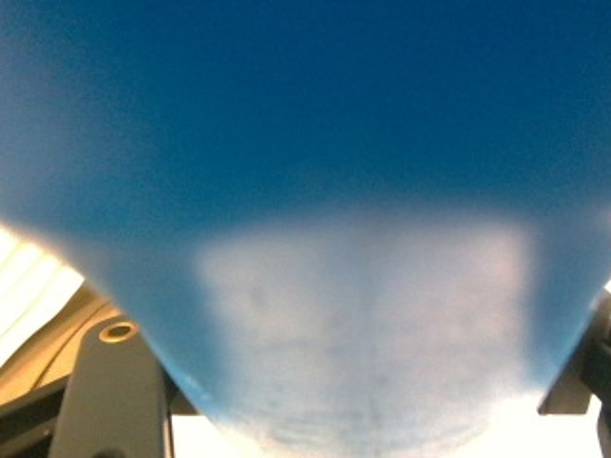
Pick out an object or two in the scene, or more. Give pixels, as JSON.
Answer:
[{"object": "blurred blue bottle", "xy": [350, 191]}]

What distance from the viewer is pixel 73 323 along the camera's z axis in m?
0.306

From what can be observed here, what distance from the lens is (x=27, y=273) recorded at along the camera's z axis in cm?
29.7

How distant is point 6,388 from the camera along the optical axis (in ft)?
0.864

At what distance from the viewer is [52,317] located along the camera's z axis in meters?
0.292
